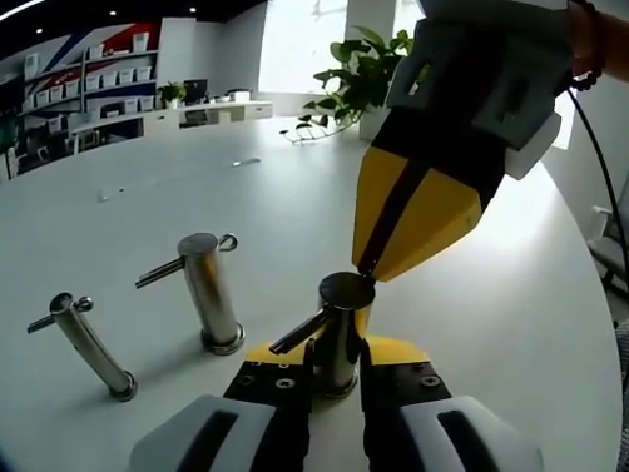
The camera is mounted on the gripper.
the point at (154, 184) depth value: 13 inches
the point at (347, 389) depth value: 4 inches
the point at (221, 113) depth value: 121 inches
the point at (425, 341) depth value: 6 inches
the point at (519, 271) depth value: 8 inches
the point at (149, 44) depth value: 124 inches
